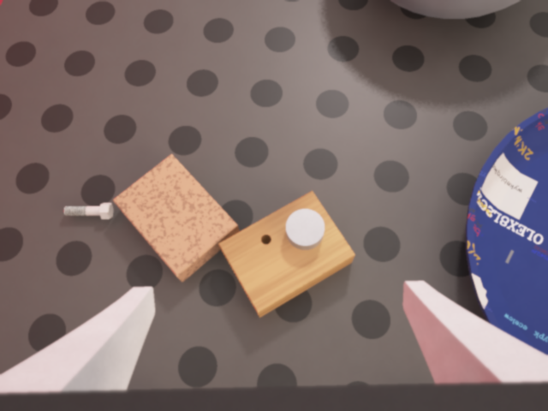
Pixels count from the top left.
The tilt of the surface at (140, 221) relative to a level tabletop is 0 degrees.
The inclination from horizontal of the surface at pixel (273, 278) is 0 degrees.
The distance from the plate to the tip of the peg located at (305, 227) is 0.9 cm.
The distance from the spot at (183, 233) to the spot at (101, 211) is 5.8 cm.
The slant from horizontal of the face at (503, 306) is 26 degrees.
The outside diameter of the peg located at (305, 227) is 2.2 cm.
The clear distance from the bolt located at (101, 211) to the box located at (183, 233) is 0.5 cm.
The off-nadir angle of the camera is 21 degrees.
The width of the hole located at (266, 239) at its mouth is 0.6 cm.
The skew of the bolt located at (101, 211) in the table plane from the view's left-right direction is 1 degree.
